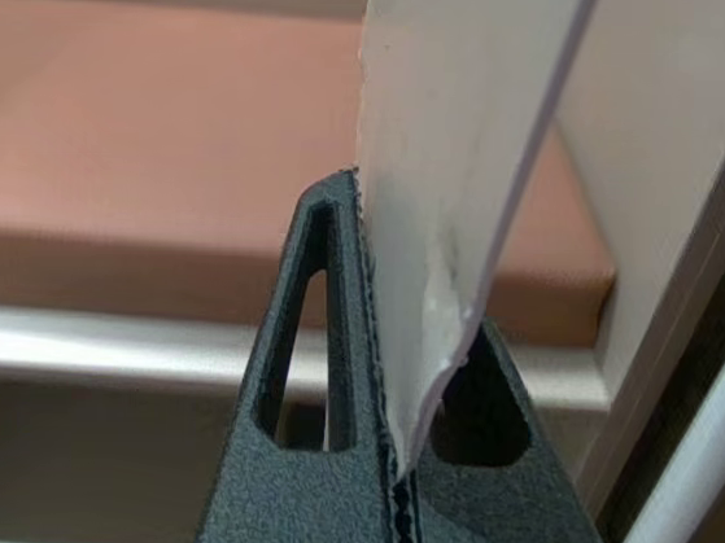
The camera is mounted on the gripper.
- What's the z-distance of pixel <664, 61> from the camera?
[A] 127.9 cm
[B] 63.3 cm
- B
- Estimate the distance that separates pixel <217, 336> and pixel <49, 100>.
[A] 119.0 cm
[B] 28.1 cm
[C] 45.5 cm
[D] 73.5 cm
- B
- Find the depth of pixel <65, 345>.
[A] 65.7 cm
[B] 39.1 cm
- A
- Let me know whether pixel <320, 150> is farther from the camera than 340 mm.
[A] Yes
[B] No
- A
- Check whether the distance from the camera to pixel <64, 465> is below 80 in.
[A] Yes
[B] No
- A
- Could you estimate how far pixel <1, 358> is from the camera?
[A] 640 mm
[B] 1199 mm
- A
